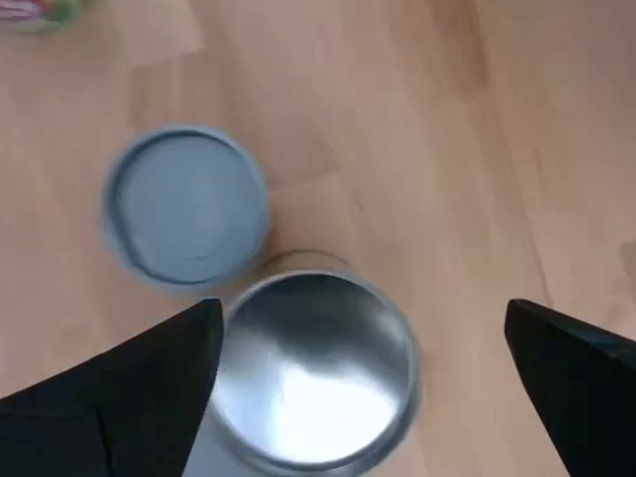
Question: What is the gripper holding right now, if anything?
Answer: The gripper isn't holding anything; its jaws are open.

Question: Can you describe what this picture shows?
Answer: A wrist camera looks down past two dark gripper fingers at a shiny round metal container and a grey-blue round item on a wooden surface, with a colourful object partly visible in a corner.

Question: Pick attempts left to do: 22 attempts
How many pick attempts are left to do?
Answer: 22 attempts

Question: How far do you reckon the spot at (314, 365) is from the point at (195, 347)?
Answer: Approximately 5.4 cm.

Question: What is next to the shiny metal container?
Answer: A round grey-blue item

